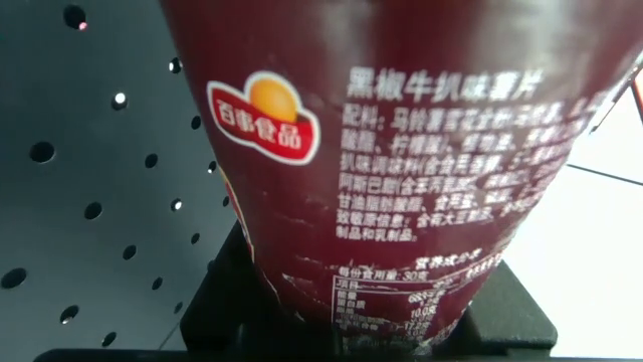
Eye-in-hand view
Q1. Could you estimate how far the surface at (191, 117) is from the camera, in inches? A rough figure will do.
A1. I'd estimate 6 in.

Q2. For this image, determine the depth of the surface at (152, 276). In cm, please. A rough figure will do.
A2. That's 14 cm.

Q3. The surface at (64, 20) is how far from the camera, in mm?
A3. Its depth is about 86 mm.

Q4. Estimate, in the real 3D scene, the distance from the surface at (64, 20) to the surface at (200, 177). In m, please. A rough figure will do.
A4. The distance is about 0.08 m.

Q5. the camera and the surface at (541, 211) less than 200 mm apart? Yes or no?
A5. No

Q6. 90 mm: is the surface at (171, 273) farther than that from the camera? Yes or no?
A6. Yes

